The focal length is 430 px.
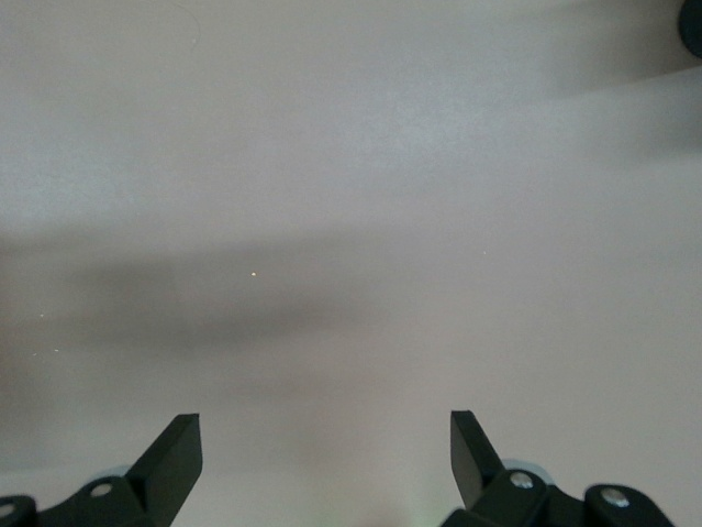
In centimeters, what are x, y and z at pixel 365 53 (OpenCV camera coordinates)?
(1.8, -26.0, 52.4)

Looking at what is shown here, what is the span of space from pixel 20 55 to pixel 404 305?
590mm

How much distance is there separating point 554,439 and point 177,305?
22.99 inches

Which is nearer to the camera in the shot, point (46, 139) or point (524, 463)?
point (46, 139)

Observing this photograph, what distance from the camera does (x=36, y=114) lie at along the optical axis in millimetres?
552

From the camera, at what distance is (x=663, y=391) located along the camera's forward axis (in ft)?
1.98

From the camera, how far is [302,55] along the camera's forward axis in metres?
0.53

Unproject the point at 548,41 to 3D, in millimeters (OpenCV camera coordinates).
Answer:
(241, -271, 513)

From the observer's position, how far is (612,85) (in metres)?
0.52

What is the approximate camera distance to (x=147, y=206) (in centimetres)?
57.3

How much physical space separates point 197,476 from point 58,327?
58.5cm

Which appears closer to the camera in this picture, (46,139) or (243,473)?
(46,139)

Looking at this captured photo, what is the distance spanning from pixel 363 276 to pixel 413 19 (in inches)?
12.91

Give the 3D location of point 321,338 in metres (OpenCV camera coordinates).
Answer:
(-0.042, 0.106, 0.603)

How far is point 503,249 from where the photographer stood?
56.8cm

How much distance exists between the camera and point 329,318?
0.60 metres

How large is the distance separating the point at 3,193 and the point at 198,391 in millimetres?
378

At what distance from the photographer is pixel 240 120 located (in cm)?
54.5

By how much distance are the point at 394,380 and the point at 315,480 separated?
20.7 centimetres

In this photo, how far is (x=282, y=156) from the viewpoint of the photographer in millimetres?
553

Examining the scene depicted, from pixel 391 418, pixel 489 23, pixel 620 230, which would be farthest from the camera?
pixel 391 418

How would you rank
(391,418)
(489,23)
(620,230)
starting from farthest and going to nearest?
(391,418) > (620,230) > (489,23)

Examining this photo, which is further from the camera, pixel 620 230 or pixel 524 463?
pixel 524 463
